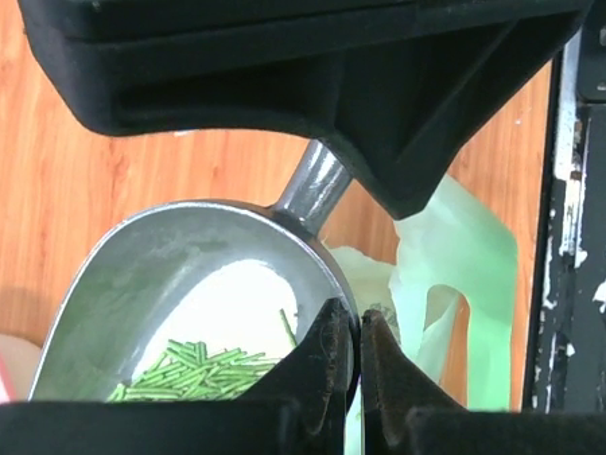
Query: What depth does the camera see the surface at (x=85, y=229) at (centimetres)?
Result: The surface at (x=85, y=229) appears at a camera distance of 50.6 cm.
Query: Estimate the distance from the camera to the surface at (x=178, y=96). [centimetres]
Result: Seen from the camera, the surface at (x=178, y=96) lies at a depth of 6.6 cm.
Query: I need the actual distance from the surface at (x=178, y=96) to the surface at (x=185, y=310), not the on-screen one. [centimetres]
Result: The surface at (x=178, y=96) and the surface at (x=185, y=310) sit about 11.5 cm from each other.
Query: i need the depth for the surface at (x=478, y=282)
[centimetres]
Result: The camera sees the surface at (x=478, y=282) at a depth of 23.8 cm.
Query: Say which is nearer to the lens: the surface at (x=185, y=310) or the surface at (x=365, y=295).
Result: Out of the surface at (x=185, y=310) and the surface at (x=365, y=295), closest to the camera is the surface at (x=185, y=310).
Query: How far does the surface at (x=45, y=304) lie from the point of view of this shot (centimetres)?
Result: The surface at (x=45, y=304) has a depth from the camera of 51.6 cm.
Query: What's the distance between the surface at (x=45, y=304) and the surface at (x=516, y=186) (centimetres)?
Result: The 3D distance between the surface at (x=45, y=304) and the surface at (x=516, y=186) comes to 43.4 cm.
Query: For this image, determine the depth of the surface at (x=516, y=186). [centimetres]
Result: The camera sees the surface at (x=516, y=186) at a depth of 35.7 cm.
